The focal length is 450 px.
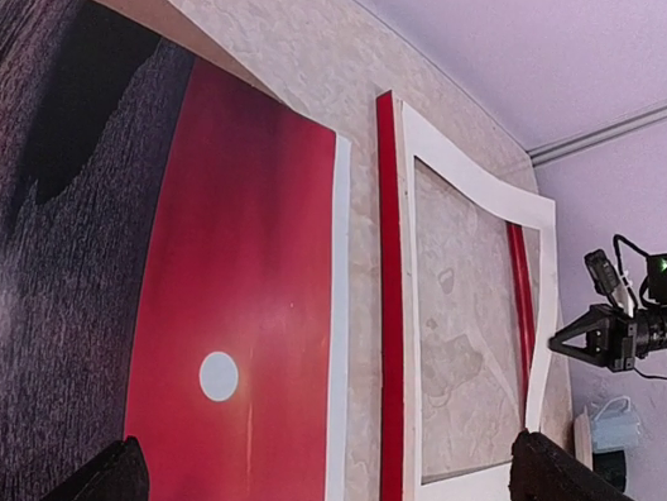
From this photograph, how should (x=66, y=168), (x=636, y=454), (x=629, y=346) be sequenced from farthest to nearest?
(x=636, y=454) → (x=629, y=346) → (x=66, y=168)

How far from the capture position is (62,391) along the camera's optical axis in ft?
0.539

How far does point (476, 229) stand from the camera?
0.536m

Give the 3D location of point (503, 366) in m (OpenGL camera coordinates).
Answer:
(0.207, -0.140, -0.505)

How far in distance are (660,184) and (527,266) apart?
1.338ft

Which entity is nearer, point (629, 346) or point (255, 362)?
point (255, 362)

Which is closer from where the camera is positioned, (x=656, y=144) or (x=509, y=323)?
(x=509, y=323)

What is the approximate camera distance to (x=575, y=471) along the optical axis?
0.235 ft

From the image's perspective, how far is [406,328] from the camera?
0.342 m

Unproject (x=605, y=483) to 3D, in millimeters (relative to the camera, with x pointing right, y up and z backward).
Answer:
(52, -44, -66)

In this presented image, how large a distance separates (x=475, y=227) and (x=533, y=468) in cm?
47.5

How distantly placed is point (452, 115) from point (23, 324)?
1.835 ft

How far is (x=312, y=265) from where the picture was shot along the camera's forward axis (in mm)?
298

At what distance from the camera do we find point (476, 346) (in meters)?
0.463

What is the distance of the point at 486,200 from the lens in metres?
0.544

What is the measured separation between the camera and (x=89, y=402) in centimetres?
17.2

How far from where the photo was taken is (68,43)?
0.201 meters

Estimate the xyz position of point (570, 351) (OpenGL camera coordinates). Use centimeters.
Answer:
(30.1, -12.8, -50.4)

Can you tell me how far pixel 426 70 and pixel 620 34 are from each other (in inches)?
13.36

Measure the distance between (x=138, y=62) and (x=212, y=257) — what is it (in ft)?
0.415

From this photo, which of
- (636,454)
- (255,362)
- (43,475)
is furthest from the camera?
(636,454)

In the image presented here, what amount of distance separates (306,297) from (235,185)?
0.277 ft

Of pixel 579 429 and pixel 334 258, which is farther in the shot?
pixel 579 429
